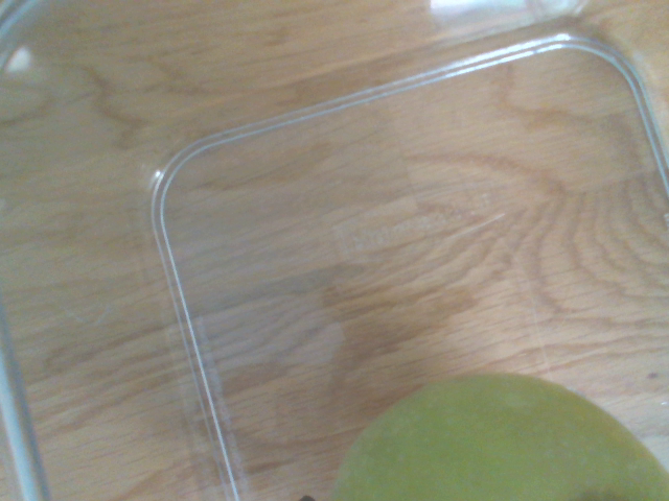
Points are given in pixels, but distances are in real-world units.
The distance from the point at (x=225, y=258) to the point at (x=520, y=17) is 12.9 cm.
The point at (x=109, y=222) lies at roughly 20.8 cm from the camera.
Seen from the camera, the point at (x=525, y=104) lies at a depth of 21.6 cm.
The distance between the lens and the point at (x=511, y=129) is 21.5 cm.
The point at (x=225, y=258) is at a depth of 20.9 cm.
In this image, the depth of the point at (x=222, y=231) is roughly 21.0 cm.
